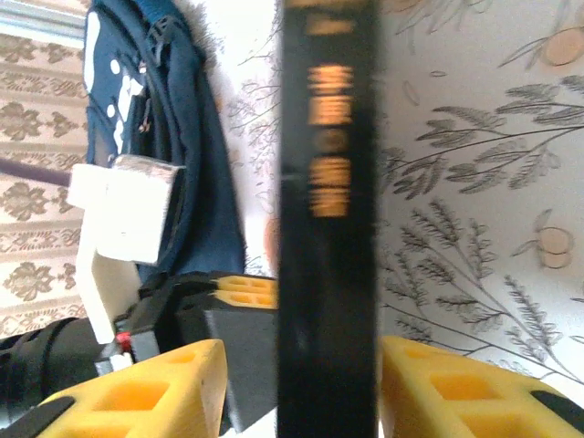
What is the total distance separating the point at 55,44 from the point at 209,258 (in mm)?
641

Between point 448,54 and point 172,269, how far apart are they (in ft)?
0.785

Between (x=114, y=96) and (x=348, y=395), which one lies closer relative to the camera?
(x=348, y=395)

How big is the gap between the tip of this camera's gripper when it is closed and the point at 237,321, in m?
0.053

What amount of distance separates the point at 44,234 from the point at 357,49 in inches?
28.90

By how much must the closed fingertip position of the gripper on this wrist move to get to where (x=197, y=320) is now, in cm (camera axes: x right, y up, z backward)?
(-4.0, -0.5, -5.0)

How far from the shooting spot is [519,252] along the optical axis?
12.2 cm

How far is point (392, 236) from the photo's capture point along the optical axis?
0.166 meters

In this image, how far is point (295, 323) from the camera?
0.064m

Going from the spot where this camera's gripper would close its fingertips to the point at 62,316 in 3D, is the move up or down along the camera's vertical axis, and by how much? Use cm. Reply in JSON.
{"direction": "down", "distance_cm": 14.2}

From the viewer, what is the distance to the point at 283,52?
0.066m

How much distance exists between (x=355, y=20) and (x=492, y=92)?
86mm

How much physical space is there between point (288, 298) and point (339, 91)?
38 millimetres

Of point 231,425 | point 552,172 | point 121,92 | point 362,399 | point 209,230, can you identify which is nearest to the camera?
point 362,399

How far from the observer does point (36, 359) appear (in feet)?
0.521

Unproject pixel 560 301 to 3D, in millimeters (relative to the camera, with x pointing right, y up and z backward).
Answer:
(85, -27, -113)

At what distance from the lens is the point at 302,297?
6.4cm

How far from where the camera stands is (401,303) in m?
0.164

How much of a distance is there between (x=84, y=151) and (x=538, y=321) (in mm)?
758

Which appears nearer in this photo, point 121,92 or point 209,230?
point 209,230

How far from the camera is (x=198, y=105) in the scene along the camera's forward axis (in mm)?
291

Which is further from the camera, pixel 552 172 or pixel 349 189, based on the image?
pixel 552 172

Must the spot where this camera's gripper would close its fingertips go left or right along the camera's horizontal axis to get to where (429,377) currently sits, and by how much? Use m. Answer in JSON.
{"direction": "right", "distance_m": 0.025}

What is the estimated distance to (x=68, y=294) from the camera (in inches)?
25.61

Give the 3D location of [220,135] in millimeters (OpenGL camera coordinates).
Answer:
(-61, 69, -294)

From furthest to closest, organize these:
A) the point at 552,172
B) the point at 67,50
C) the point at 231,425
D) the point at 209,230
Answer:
the point at 67,50
the point at 209,230
the point at 231,425
the point at 552,172

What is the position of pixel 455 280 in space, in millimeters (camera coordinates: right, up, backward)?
(64, -25, -142)
